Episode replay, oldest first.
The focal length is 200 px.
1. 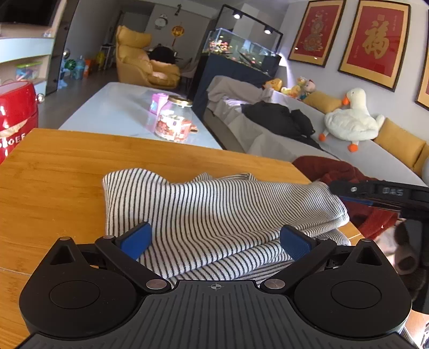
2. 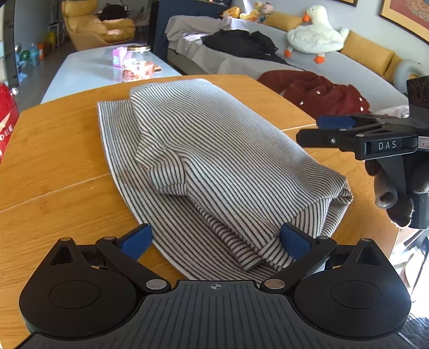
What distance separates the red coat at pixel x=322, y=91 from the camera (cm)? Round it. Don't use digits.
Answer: seventy-four centimetres
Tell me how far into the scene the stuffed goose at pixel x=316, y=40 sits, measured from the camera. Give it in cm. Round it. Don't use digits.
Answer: one hundred eight centimetres
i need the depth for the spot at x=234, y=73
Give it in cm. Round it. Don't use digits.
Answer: one hundred fourteen centimetres
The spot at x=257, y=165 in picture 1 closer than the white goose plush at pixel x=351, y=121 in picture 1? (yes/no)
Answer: yes
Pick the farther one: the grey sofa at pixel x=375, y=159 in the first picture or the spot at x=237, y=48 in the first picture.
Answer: the spot at x=237, y=48 in the first picture
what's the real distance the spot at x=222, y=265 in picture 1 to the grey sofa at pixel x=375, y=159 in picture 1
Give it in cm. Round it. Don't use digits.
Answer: one hundred forty-six centimetres
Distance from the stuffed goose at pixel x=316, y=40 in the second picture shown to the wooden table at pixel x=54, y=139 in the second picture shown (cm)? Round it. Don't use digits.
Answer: one hundred sixty-two centimetres
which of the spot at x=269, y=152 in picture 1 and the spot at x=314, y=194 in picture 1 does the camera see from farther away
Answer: the spot at x=269, y=152 in picture 1
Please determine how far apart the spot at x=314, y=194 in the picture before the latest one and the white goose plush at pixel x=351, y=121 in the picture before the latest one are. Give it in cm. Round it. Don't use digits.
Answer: one hundred forty centimetres
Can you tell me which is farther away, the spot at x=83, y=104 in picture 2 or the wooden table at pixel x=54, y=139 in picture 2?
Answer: the spot at x=83, y=104 in picture 2
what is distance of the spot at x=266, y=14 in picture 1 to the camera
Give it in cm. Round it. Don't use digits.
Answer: two hundred eighty-one centimetres
